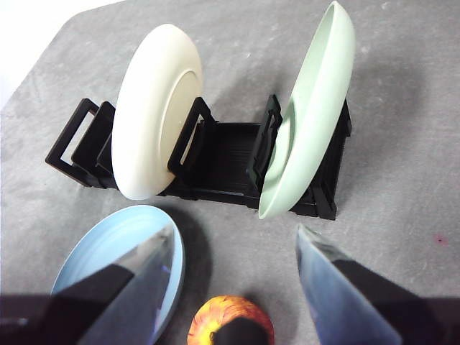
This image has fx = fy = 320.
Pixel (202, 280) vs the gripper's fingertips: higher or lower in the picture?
lower

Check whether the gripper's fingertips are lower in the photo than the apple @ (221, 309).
no

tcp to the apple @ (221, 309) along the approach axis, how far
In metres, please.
0.096

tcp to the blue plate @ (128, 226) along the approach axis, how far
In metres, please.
0.264

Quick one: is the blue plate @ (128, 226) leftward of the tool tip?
yes

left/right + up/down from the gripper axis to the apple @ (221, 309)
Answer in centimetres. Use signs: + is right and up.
-1.2, -13.3

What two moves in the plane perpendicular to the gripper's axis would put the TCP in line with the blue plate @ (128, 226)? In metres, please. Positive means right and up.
-0.143, -0.154

